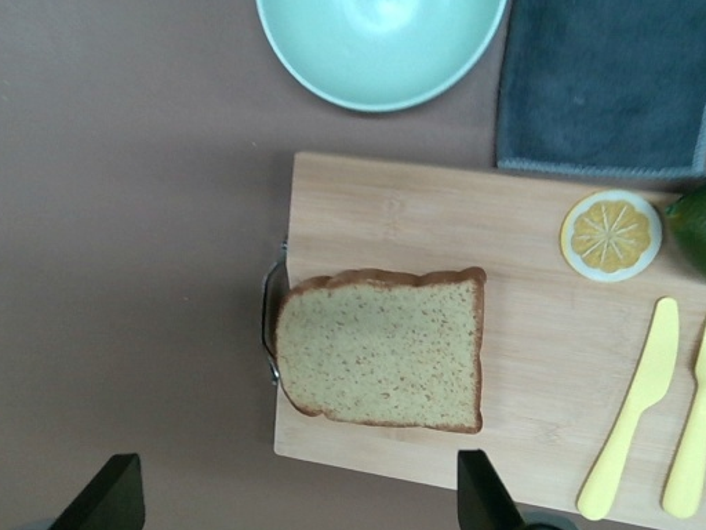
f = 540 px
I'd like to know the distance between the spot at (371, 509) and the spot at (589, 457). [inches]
6.8 inches.

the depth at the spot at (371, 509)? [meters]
0.434 meters.

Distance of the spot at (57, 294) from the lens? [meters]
0.423 meters.

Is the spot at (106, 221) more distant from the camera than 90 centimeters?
No.

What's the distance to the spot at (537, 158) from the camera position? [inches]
13.1 inches.

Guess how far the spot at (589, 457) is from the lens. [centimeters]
38.3 centimeters.

